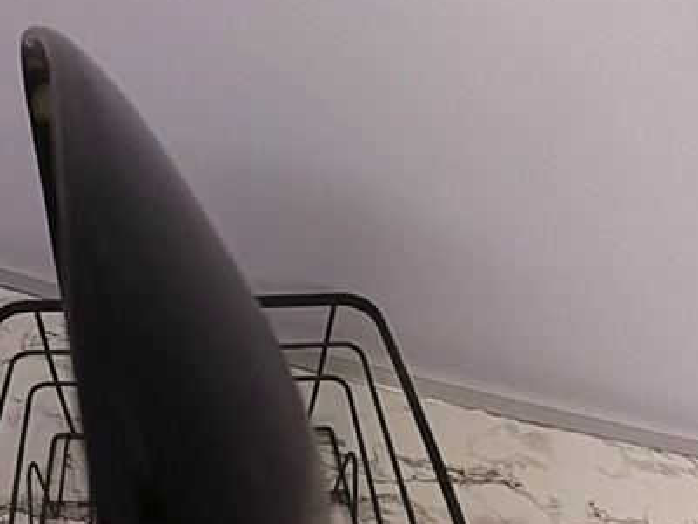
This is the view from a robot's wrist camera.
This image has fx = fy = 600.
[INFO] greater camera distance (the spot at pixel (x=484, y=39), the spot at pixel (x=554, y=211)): spot at pixel (x=554, y=211)
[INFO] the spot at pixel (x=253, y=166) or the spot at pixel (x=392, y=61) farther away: spot at pixel (x=253, y=166)
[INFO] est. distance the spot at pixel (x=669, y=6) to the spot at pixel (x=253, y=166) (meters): 0.317
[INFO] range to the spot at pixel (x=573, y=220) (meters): 0.421
